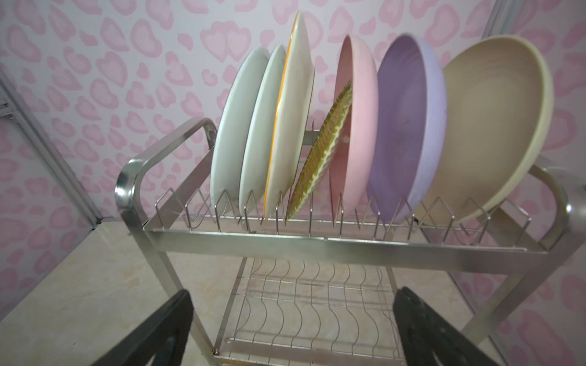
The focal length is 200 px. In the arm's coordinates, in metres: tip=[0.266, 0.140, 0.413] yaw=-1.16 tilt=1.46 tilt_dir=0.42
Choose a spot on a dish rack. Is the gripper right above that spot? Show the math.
Dish rack: pixel (317, 245)
Spot straight below the gripper: below the image
Offset right in the image ≈ 0.021 m
Offset up in the image ≈ 0.080 m
Image right, in the arm's axes = (cos(yaw), sin(yaw)) = (cos(-1.16), sin(-1.16)) = (0.399, -0.917)
Image up, in the arm's axes = (-sin(yaw), cos(yaw)) = (0.917, 0.399)
Move = offset right × image right + offset up × image up = 0.021 × (0.399, -0.917) + 0.080 × (0.917, 0.399) = (0.082, 0.013) m
Target = tip + move = (0.266, 0.140) + (0.082, 0.013) = (0.348, 0.153) m
Distance to move = √(0.082² + 0.013²) = 0.083 m
Lined up (within 0.02 m)? 0.083 ≥ 0.02, so no
